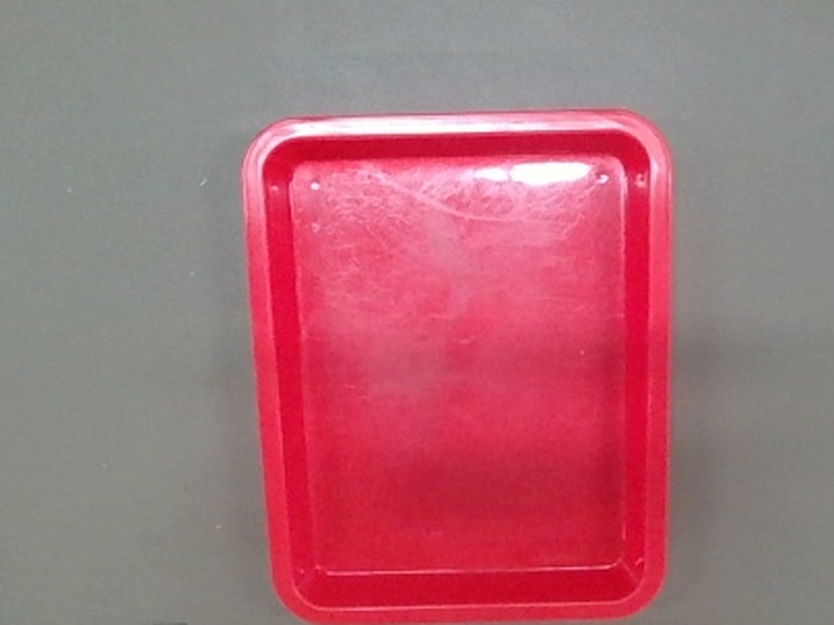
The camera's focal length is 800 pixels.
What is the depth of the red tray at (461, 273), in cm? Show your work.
True size ≈ 32.8 cm
Opposite edges: (455, 116), (469, 620)
Size in the image = √((469 - 455)² + (620 - 116)²) = 504 px
Distance = focal length · true size / size in the image = 800 · 32.8 / 504 = 52.1 cm
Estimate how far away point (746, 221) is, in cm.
52.3
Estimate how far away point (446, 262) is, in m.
0.53
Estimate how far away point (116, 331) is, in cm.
53.6
